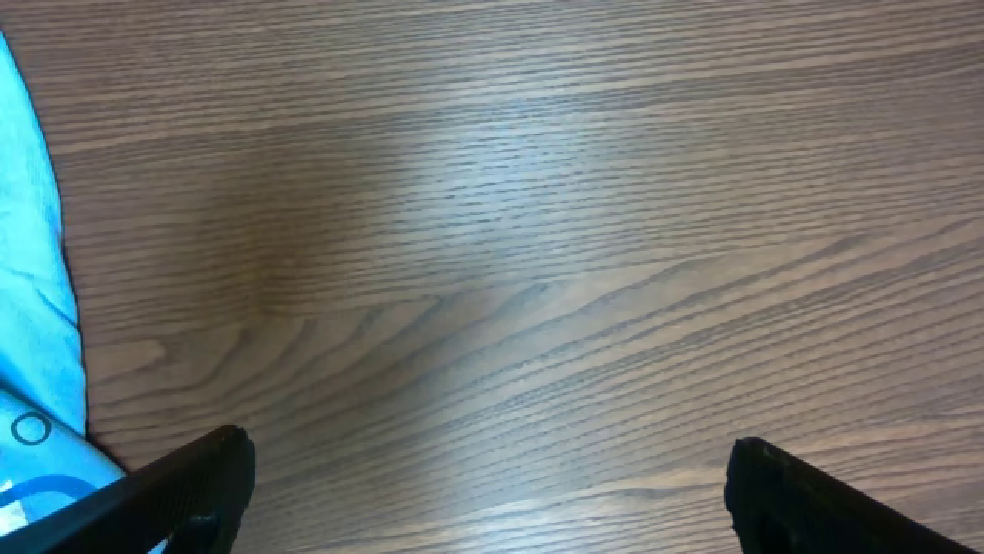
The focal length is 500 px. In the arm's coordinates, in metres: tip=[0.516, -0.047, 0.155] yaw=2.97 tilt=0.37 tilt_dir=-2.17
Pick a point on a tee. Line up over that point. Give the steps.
Tee: at (31, 310)
Where the gripper would land: (441, 306)
Error right in the picture ~ -0.181 m
Error up in the picture ~ 0.001 m
Picture right, in the arm's axes = (cos(yaw), sin(yaw)) = (cos(2.97), sin(2.97)) = (-0.985, 0.171)
Picture up, in the arm's axes = (-sin(yaw), cos(yaw)) = (-0.171, -0.985)
Move = error right * picture right + error up * picture up = -0.181 * (-0.985, 0.171) + 0.001 * (-0.171, -0.985) = (0.178, -0.032) m
Goal = tip + move = (0.516, -0.047) + (0.178, -0.032) = (0.694, -0.079) m
Distance to move = sqrt(0.178**2 + (-0.032)**2) = 0.181 m
Lined up already (within 0.02 m)? 0.181 >= 0.02, so no
